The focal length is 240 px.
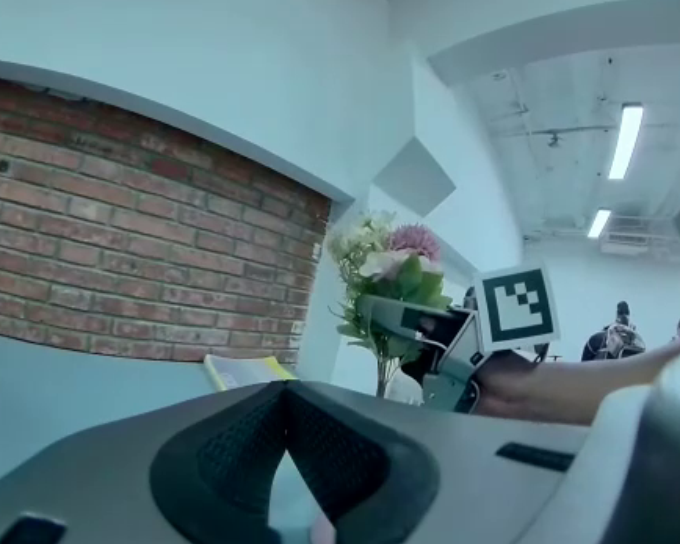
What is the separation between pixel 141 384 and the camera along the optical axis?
39.8 centimetres

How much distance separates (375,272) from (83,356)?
0.721 meters

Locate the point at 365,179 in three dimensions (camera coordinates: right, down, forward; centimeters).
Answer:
(10.1, -33.3, 83.9)

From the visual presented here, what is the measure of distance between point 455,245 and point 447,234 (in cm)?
15.5

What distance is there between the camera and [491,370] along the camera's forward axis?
185 mm

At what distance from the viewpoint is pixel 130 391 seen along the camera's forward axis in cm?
35.8

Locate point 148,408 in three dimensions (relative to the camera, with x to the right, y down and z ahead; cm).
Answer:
(-36.9, 28.8, 33.9)

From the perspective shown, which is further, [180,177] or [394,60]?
[394,60]

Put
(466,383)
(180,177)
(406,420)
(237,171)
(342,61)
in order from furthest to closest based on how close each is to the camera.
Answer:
1. (342,61)
2. (237,171)
3. (180,177)
4. (466,383)
5. (406,420)

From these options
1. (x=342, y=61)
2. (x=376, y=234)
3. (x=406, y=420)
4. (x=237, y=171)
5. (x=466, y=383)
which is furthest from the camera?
(x=342, y=61)

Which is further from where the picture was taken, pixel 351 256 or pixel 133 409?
pixel 133 409

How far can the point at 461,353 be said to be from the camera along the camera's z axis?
0.632ft

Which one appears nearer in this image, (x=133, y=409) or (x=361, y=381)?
(x=133, y=409)

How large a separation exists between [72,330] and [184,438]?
70.3cm

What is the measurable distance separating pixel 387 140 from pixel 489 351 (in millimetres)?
809

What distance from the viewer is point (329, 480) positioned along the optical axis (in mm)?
77

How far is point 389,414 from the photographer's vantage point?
3.19 inches

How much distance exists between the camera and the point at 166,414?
61mm

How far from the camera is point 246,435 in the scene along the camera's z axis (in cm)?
7.2

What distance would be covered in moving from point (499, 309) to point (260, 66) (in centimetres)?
79.8

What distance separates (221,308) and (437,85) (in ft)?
4.182

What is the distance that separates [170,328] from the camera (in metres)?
0.555

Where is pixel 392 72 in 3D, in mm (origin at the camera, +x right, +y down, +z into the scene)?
(255, -798, 810)
